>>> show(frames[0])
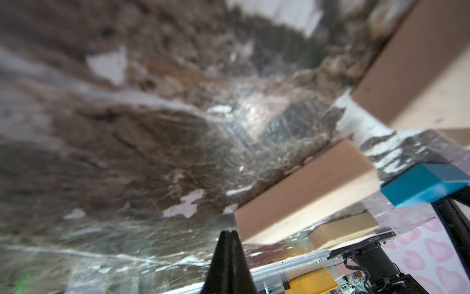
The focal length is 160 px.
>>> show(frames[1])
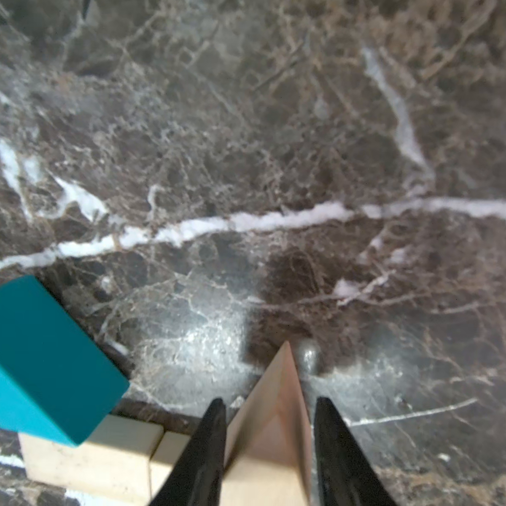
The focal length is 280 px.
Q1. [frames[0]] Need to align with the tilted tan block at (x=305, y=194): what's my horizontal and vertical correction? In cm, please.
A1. The move is 3.0 cm right and 4.3 cm up.

